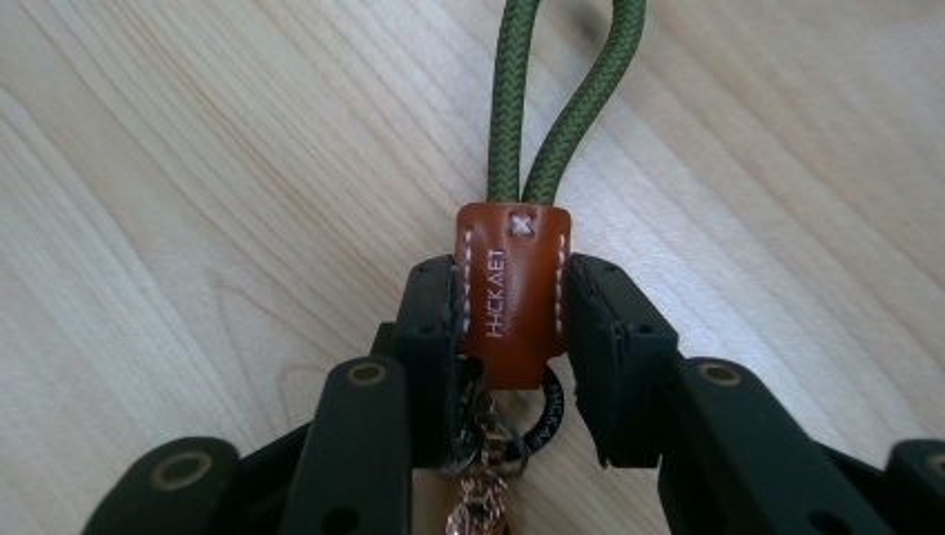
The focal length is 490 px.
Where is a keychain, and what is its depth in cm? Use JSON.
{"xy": [513, 228], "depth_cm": 8.9}
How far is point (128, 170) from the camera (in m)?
0.129
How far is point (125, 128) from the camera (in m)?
0.130
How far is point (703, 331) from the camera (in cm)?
12.0
